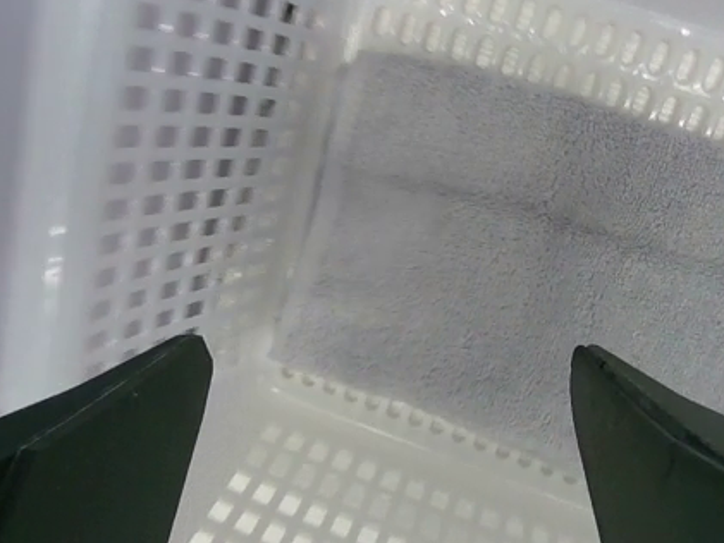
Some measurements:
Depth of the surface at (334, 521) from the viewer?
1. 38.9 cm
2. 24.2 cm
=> 2
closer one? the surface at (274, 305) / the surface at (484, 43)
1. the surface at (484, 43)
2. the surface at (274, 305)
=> 1
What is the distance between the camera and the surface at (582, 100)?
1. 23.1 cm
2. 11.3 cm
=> 1
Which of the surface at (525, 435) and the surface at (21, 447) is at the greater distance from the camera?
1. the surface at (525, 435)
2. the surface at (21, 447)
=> 1
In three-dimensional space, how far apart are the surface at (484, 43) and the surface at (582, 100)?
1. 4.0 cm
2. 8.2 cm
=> 1
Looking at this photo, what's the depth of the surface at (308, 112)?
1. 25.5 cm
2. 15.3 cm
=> 1
